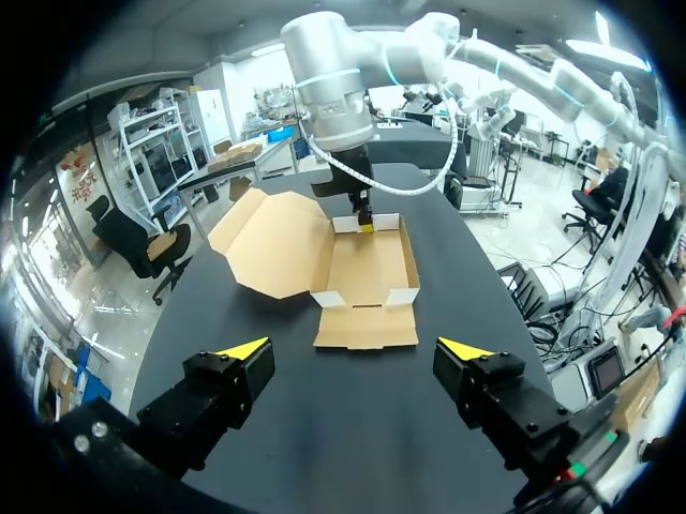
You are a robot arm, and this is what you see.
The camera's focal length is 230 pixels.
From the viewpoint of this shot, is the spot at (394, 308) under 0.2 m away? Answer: no
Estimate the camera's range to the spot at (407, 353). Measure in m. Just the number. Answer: 0.277
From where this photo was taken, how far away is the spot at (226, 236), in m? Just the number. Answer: 0.310
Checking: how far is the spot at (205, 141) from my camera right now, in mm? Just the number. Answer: 2657
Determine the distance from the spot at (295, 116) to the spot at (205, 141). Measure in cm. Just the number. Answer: 179.3
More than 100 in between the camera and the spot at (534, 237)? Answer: no
